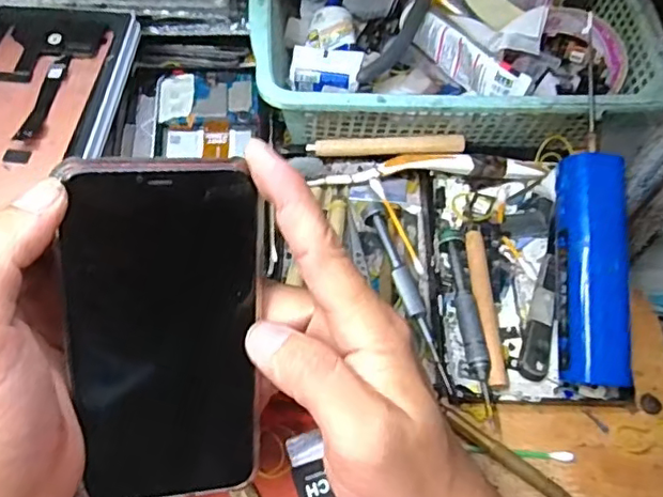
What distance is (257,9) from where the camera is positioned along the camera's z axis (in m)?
0.41

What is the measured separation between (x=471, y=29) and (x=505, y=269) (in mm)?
181

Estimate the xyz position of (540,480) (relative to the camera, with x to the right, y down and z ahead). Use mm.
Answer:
(111, 123, 332)

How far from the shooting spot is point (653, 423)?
0.36 meters

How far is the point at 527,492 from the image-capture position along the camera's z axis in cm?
33.6

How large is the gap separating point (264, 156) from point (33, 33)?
0.27 m

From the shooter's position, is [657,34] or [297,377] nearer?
[297,377]

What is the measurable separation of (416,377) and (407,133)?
22.2cm

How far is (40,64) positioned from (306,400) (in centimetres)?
29.5

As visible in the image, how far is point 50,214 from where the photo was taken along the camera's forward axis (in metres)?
0.20

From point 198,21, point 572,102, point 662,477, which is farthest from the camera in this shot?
point 198,21

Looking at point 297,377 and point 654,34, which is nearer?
point 297,377

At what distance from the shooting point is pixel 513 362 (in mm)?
367

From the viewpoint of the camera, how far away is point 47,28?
15.68 inches

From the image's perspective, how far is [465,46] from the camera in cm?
41.6

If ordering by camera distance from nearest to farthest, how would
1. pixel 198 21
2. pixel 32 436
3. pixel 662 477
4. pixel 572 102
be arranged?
pixel 32 436 → pixel 662 477 → pixel 572 102 → pixel 198 21

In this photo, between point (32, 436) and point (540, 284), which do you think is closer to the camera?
point (32, 436)

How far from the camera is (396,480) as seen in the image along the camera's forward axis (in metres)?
0.22

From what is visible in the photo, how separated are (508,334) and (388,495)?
0.19 m

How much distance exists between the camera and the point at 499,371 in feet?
1.16

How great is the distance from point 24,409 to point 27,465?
0.02 m

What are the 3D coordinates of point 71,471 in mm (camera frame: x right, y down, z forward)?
(-99, 85, 232)

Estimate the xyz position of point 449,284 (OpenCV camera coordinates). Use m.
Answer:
(0.074, 0.023, 0.388)
